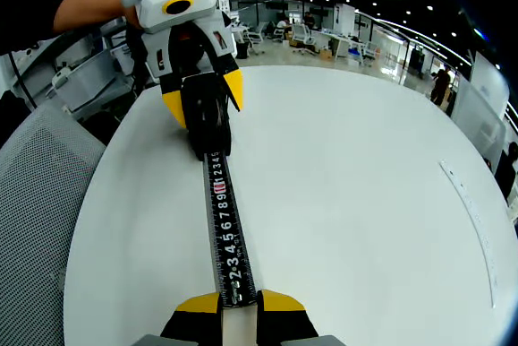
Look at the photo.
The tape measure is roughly 24 mm across.
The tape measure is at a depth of 113 mm.
